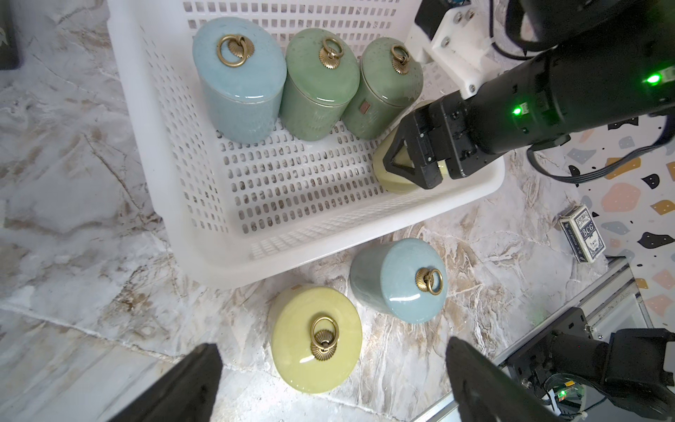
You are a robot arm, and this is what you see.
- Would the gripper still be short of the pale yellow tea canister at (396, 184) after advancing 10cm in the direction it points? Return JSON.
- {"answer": true}
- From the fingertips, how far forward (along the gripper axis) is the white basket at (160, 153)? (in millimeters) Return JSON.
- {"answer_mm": 107}
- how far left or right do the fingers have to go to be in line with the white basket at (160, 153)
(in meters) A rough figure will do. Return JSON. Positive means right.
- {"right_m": -0.12}
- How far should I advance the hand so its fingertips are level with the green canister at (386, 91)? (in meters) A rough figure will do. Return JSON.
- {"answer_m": 0.22}
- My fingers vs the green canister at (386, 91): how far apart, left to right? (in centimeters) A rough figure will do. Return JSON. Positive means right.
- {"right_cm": 6}
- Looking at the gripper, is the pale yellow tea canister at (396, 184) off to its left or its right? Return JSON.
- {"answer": "right"}
